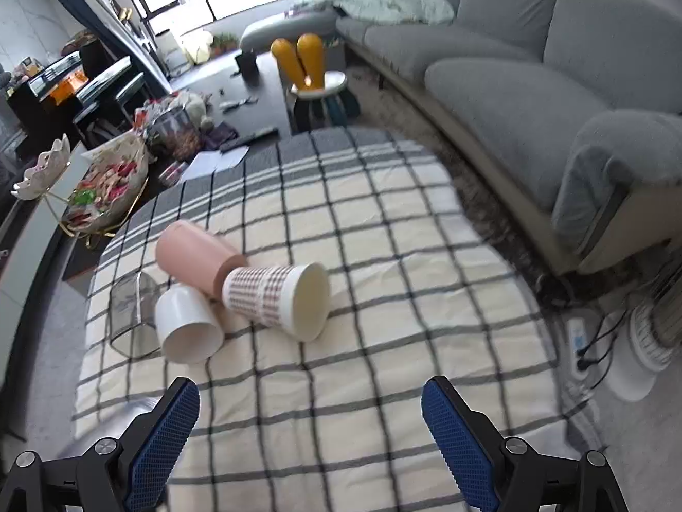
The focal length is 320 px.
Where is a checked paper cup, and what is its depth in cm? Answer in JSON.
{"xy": [286, 297], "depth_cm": 26.7}
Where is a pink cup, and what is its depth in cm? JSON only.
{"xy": [192, 256], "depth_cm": 33.4}
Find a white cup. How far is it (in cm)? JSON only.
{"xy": [190, 332], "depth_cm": 29.5}
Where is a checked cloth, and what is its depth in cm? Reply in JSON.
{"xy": [312, 490], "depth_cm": 23.7}
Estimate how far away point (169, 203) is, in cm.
51.1
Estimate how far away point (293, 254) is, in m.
0.376
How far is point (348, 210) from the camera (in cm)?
38.9
